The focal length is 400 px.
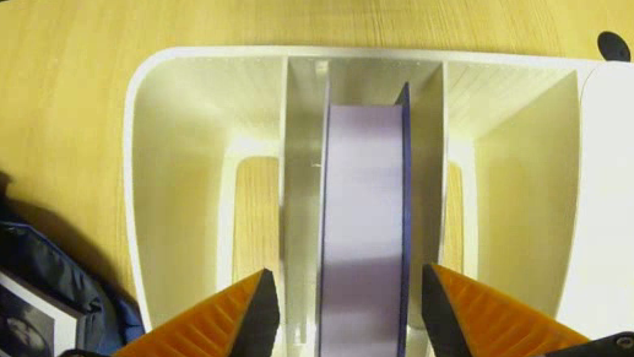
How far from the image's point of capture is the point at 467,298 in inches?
4.94

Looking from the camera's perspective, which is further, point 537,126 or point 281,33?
point 281,33

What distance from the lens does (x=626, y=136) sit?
0.614 feet

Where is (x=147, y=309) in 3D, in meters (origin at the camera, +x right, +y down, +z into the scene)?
(-0.098, 0.092, 0.207)

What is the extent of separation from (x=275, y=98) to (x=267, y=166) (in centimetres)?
12.4

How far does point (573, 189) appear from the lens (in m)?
0.20

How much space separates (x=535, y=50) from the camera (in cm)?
35.7

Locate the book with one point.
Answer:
(28, 325)

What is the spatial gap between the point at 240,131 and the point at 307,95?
11.5 centimetres

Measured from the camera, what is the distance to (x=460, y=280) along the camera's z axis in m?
0.14

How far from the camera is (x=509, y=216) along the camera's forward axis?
0.934 ft

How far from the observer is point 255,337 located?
0.12m

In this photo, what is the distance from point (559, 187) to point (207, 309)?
0.688 ft

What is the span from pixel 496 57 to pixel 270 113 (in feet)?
0.52

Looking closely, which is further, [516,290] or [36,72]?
[36,72]

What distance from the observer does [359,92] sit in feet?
0.72

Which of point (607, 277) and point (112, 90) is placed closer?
point (607, 277)

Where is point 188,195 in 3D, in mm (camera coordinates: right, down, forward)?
(-94, 17, 279)
